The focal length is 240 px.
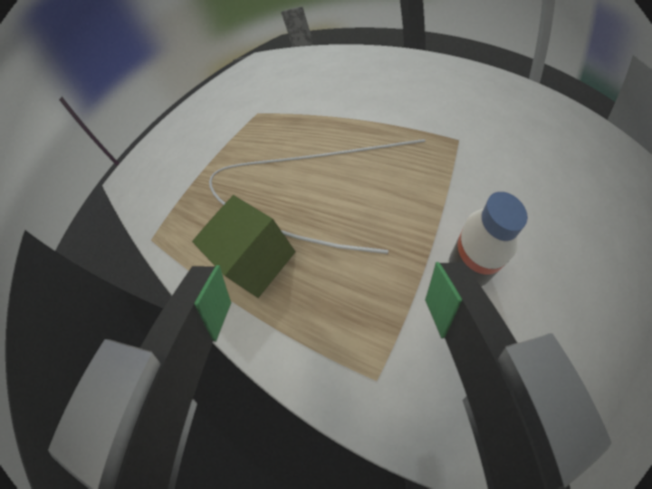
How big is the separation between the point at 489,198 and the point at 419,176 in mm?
149

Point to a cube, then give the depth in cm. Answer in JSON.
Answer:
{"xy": [244, 245], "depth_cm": 19.2}

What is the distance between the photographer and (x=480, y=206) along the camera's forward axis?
0.761ft

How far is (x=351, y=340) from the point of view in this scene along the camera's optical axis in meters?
0.198

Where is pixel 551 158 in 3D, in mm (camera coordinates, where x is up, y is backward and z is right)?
(128, -239, 338)

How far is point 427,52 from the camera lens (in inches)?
18.30

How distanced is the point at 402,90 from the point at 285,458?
88.8cm

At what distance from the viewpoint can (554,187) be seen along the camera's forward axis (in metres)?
0.218

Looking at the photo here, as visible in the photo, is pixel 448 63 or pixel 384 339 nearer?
pixel 384 339

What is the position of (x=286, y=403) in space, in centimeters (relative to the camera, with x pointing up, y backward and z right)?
(-14.0, -18.2, -3.5)

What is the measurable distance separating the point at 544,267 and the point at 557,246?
38mm

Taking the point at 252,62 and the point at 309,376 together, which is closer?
the point at 309,376

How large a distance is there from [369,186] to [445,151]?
0.390 ft

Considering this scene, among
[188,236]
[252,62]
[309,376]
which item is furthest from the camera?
[252,62]

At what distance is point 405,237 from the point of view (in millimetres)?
233

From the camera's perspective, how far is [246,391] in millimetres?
766

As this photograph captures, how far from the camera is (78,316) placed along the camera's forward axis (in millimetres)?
360

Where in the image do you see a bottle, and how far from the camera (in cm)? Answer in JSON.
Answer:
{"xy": [491, 236], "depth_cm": 13.1}

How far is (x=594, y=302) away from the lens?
14.4cm
